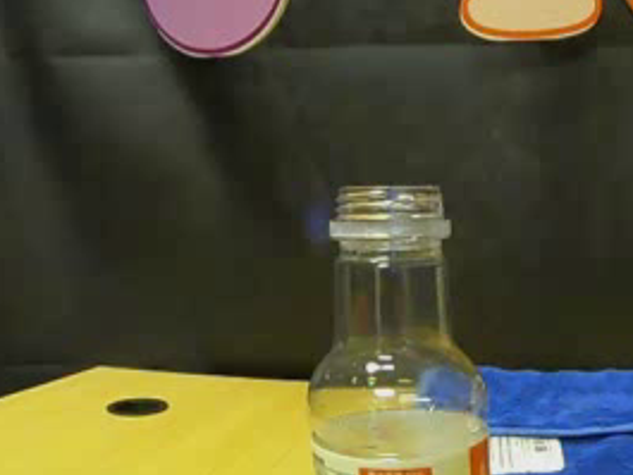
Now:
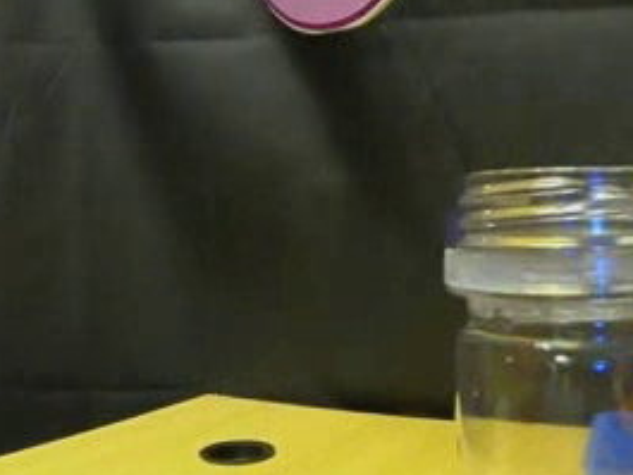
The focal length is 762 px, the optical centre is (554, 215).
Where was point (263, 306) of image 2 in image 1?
[150, 287]
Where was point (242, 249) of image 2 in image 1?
[132, 239]
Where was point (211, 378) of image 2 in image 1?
[103, 352]
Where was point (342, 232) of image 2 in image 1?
[217, 224]
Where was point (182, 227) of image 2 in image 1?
[80, 220]
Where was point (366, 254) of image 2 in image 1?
[236, 245]
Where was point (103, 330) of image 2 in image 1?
[10, 311]
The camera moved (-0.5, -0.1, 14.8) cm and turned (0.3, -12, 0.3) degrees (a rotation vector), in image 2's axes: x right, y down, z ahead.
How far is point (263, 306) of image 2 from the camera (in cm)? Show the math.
Match in image 1: (150, 287)
Lens distortion: too large to triangulate
Estimated depth ≈ 64.7 cm
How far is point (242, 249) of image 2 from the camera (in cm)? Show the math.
Match in image 1: (132, 239)
Lens distortion: too large to triangulate
Estimated depth ≈ 64.4 cm
